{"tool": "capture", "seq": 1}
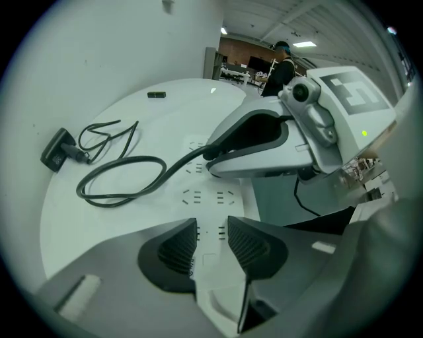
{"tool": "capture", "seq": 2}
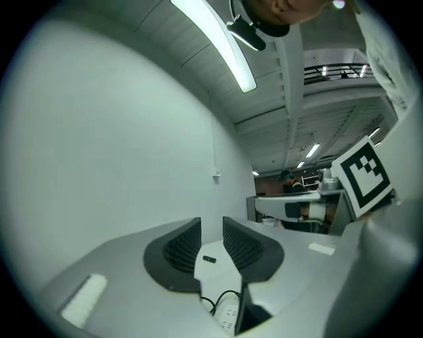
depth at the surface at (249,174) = 2.126 m
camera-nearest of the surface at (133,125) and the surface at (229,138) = the surface at (133,125)
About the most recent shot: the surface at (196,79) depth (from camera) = 1.079 m
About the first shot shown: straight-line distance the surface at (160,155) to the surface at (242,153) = 0.147 m
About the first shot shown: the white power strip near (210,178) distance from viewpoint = 0.150 m
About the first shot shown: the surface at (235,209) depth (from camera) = 0.127 m
